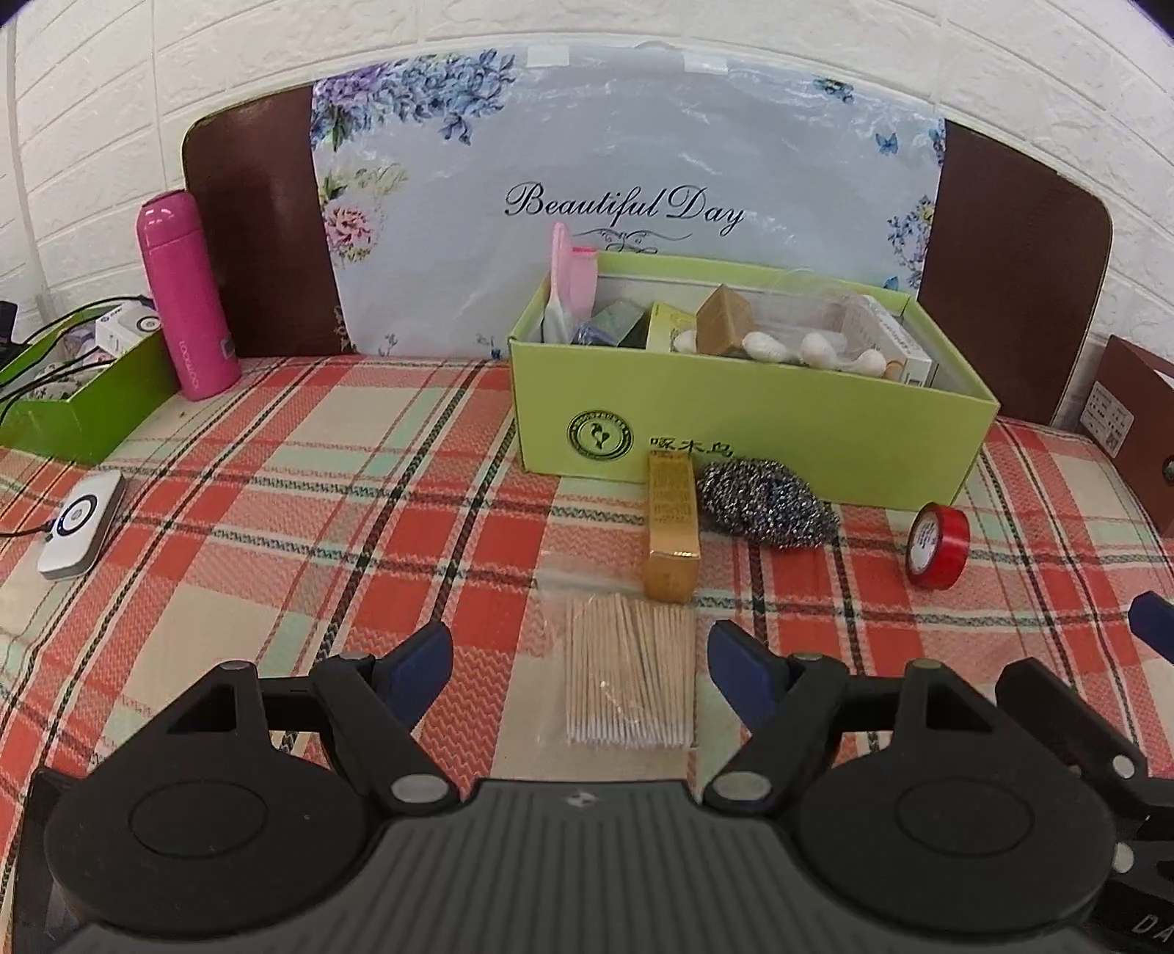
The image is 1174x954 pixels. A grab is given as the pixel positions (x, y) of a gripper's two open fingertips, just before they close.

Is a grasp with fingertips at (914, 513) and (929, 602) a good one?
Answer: No

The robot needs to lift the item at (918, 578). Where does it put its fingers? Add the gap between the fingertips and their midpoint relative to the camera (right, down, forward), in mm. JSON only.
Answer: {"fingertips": [[883, 545], [977, 573]], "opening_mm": 66, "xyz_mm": [199, 36, 259]}

